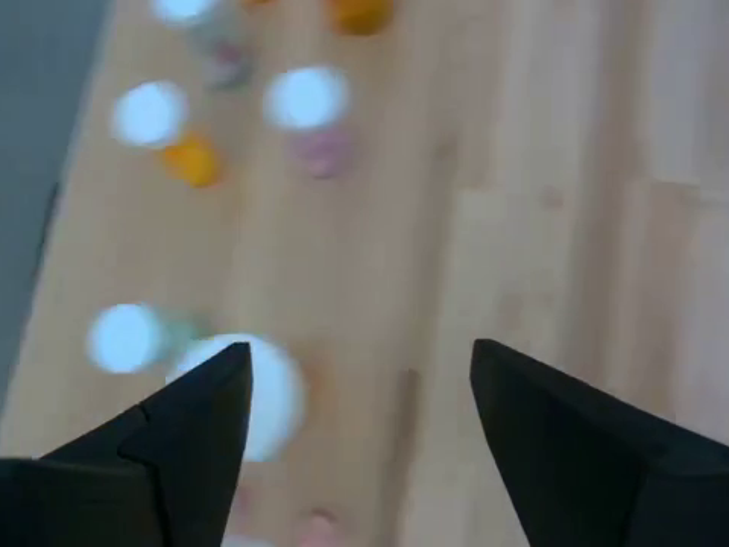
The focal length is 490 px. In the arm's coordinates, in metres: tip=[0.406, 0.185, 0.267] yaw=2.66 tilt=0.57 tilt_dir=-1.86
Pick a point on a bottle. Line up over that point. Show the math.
Bottle: pixel (151, 107)
Going straight down, the gripper lands at: (371, 372)
Offset right in the picture ≈ -0.083 m
Offset up in the picture ≈ 0.103 m
Picture right, in the arm's axes = (cos(yaw), sin(yaw)) = (cos(2.66), sin(2.66)) = (-0.886, 0.463)
Picture up, in the arm's axes = (-sin(yaw), cos(yaw)) = (-0.463, -0.886)
Move = offset right · picture right + offset up · picture up = -0.083 · (-0.886, 0.463) + 0.103 · (-0.463, -0.886) = (0.026, -0.130) m
New position = tip + move = (0.406, 0.185) + (0.026, -0.130) = (0.432, 0.055) m
Length of the move = √(0.026² + (-0.130)²) = 0.133 m
Lined up already (within 0.02 m)? 0.133 ≥ 0.02, so no
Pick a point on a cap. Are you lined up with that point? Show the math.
Cap: pixel (306, 98)
Going straight down, the gripper lands at: (371, 372)
Offset right in the picture ≈ -0.022 m
Offset up in the picture ≈ 0.104 m
Picture right, in the arm's axes = (cos(yaw), sin(yaw)) = (cos(2.66), sin(2.66)) = (-0.886, 0.463)
Picture up, in the arm's axes = (-sin(yaw), cos(yaw)) = (-0.463, -0.886)
Move = offset right · picture right + offset up · picture up = -0.022 · (-0.886, 0.463) + 0.104 · (-0.463, -0.886) = (-0.029, -0.102) m
New position = tip + move = (0.406, 0.185) + (-0.029, -0.102) = (0.377, 0.083) m
Length of the move = √((-0.029)² + (-0.102)²) = 0.106 m
Lined up (within 0.02 m)? 0.106 ≥ 0.02, so no
